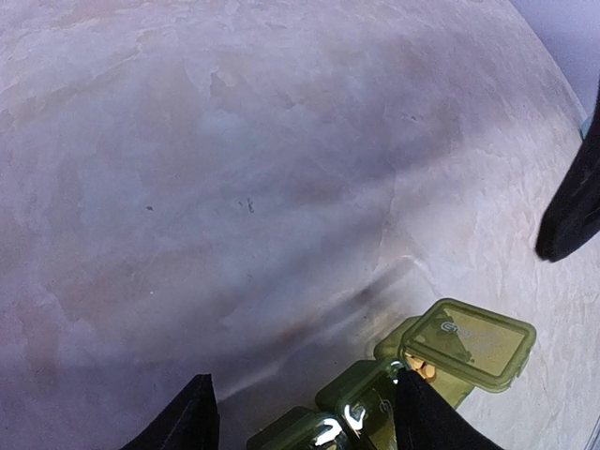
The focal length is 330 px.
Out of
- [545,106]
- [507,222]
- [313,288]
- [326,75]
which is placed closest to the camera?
[313,288]

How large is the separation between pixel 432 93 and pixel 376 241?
115 millimetres

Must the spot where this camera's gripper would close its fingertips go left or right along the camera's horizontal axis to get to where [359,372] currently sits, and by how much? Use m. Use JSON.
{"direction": "right", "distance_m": 0.017}

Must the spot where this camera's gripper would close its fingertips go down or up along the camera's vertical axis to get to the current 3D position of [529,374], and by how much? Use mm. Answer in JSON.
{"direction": "down", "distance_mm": 40}

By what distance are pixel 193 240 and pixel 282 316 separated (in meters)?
0.041

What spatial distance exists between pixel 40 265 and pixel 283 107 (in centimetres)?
11.8

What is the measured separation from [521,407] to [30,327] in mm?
243

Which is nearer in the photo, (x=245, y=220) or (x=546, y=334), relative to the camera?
(x=245, y=220)

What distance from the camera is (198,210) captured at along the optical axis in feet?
0.377

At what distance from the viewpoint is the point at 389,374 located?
9.6cm

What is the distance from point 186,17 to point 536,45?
48.4 centimetres

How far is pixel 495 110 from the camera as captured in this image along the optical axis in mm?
216

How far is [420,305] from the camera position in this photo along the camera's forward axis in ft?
0.452

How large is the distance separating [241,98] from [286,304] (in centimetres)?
8.8

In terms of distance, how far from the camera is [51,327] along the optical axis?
3.32 inches

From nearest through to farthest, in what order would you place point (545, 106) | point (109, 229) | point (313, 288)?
point (109, 229)
point (313, 288)
point (545, 106)

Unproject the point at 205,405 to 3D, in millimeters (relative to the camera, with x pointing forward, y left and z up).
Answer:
(84, 28, -52)

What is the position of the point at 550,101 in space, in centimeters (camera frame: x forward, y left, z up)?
(28.7, -28.8, 14.3)

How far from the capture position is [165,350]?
0.320ft

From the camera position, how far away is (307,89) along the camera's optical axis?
0.150 meters

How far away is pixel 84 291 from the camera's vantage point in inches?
3.64

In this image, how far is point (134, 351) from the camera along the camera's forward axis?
3.68 inches

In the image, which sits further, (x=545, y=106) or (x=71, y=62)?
(x=545, y=106)

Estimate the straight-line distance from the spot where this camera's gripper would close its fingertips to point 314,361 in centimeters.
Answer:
2.0

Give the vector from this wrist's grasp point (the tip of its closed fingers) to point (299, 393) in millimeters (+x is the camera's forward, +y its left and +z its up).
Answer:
(14, 2, -9)

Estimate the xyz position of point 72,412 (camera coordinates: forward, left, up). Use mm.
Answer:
(79, 75, -62)

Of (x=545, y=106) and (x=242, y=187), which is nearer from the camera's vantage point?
(x=242, y=187)
